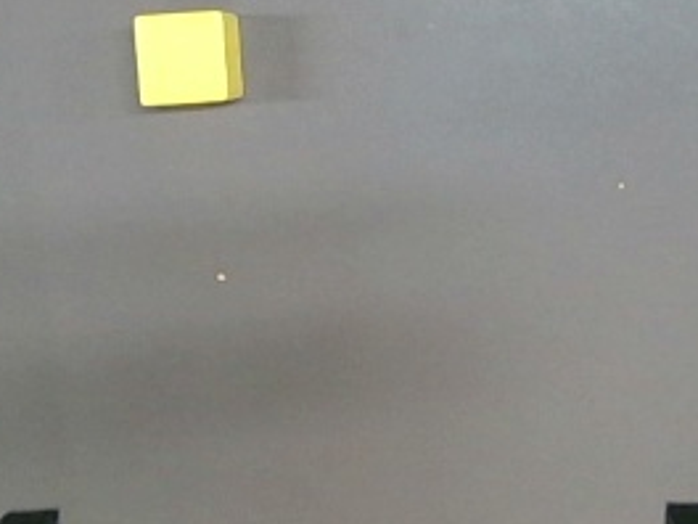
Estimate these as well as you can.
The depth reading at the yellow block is 55.9 cm.
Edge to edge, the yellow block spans 5.5 cm.
